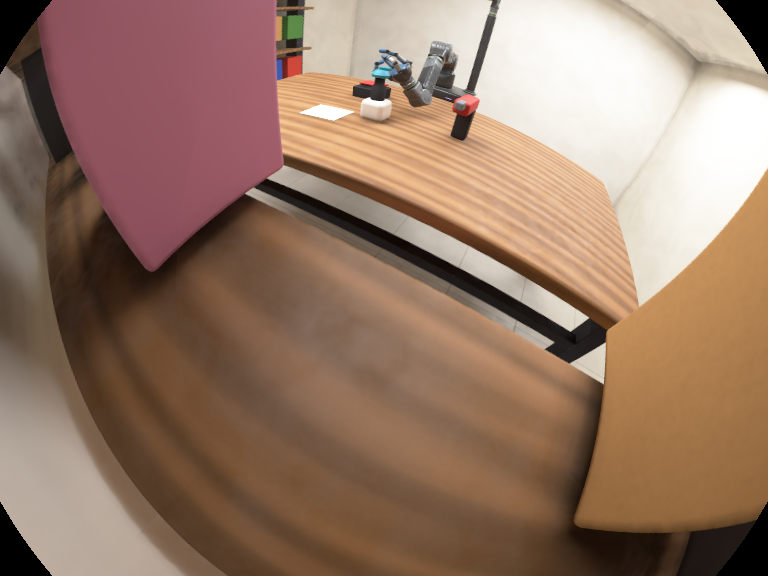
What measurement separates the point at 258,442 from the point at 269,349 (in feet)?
0.215

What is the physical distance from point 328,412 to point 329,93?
1336 mm

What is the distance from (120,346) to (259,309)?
5.64 inches

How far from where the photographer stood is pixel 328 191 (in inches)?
70.89

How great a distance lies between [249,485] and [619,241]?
1119mm

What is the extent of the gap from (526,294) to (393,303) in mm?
1586

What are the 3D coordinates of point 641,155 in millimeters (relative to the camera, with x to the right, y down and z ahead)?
(3293, -1695, 1915)

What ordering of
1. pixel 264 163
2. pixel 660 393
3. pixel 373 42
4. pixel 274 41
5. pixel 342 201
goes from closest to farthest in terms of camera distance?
pixel 660 393 → pixel 274 41 → pixel 264 163 → pixel 342 201 → pixel 373 42

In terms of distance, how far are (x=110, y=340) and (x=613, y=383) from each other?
430 mm

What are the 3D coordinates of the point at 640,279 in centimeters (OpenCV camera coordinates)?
(250.5, -8.3, 172.1)

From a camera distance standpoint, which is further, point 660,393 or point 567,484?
point 567,484

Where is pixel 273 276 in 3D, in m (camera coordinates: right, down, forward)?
(-0.091, -0.009, 0.204)

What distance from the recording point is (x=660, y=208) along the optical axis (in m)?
1.575

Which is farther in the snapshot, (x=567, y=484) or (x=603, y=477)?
(x=567, y=484)

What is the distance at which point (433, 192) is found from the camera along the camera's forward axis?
60.2 centimetres

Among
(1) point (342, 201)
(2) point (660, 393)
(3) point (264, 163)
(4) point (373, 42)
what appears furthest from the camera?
(4) point (373, 42)

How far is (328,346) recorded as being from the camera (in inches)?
7.05

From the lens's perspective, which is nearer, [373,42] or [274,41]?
[274,41]

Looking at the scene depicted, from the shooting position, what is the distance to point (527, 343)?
200 mm

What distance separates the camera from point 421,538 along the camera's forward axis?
0.367 ft

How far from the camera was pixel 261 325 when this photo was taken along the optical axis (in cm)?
18.0

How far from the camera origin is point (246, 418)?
0.465 feet

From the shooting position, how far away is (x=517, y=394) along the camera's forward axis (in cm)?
17.4
